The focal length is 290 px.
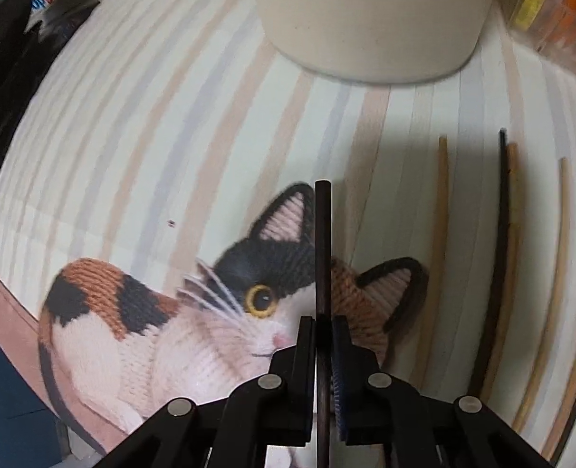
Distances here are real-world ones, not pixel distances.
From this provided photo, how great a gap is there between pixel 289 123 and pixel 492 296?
0.150 metres

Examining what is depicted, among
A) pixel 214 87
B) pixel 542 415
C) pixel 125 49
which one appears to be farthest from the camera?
pixel 125 49

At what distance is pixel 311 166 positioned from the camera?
155mm

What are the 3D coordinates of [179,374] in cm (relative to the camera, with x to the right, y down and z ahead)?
(-6.4, 7.9, 14.5)

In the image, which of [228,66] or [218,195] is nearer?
[218,195]

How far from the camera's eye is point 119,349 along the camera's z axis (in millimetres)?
156

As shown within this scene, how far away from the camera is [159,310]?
0.155 metres

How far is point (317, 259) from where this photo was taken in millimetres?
134

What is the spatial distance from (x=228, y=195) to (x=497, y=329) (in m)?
0.165

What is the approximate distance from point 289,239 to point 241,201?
0.114 ft

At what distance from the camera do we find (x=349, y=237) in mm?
144

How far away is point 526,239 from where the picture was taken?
4.88 inches

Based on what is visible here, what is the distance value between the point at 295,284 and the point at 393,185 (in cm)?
7.3

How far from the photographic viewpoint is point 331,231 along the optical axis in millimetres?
136

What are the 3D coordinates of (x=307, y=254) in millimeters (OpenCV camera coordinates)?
(10, 10, 146)

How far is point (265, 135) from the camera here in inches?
6.47

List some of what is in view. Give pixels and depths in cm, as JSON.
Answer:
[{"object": "dark brown chopstick", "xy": [322, 249], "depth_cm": 13.4}]

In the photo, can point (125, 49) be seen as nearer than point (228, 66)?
No
